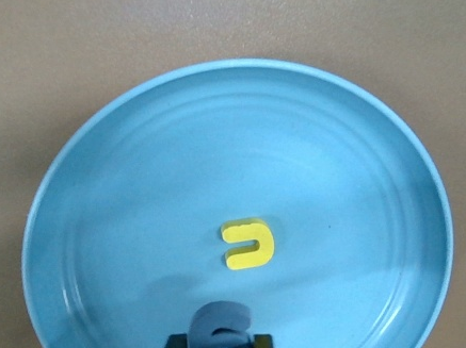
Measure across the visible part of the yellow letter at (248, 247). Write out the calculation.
Actual size ≈ 2.4 cm
Opposite edges: (244, 219), (252, 267)
Size in pixels = √((252 - 244)² + (267 - 219)²) = 49 px
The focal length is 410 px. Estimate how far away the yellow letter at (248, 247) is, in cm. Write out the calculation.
Depth = focal length × actual size / size in pixels = 410 × 2.4 / 49 = 20.1 cm
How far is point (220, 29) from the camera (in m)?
0.177
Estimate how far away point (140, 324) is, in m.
0.212
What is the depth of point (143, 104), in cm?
16.6
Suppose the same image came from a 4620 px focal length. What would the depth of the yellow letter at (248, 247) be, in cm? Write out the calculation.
Depth = focal length × actual size / size in pixels = 4620 × 2.4 / 49 = 226.3 cm
